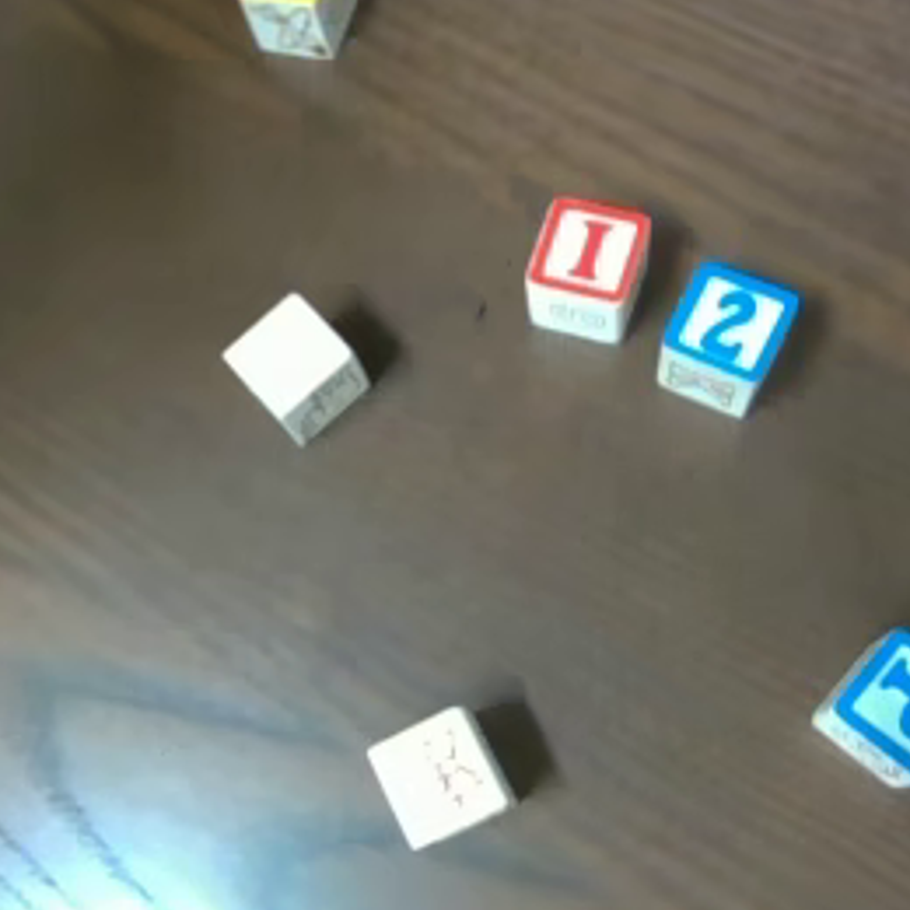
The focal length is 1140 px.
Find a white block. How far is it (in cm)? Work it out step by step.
Location: (292, 355)
Opposite edges: (260, 324), (337, 410)
Apparent size = √((337 - 260)² + (410 - 324)²) = 115 px
Actual size ≈ 3.6 cm
Depth = focal length × actual size / apparent size = 1140 × 3.6 / 115 = 35.7 cm
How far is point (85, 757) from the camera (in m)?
0.37
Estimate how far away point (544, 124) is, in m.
0.38
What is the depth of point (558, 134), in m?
0.38
